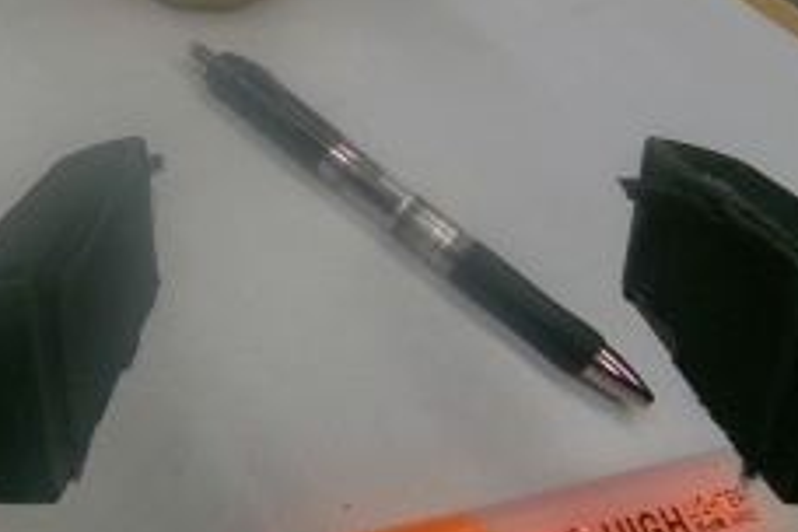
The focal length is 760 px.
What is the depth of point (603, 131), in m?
0.26
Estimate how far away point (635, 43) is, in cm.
31.1
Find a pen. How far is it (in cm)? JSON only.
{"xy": [246, 89], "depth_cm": 20.9}
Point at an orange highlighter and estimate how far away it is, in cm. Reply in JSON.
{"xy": [663, 526], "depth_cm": 14.3}
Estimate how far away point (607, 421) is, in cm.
17.6
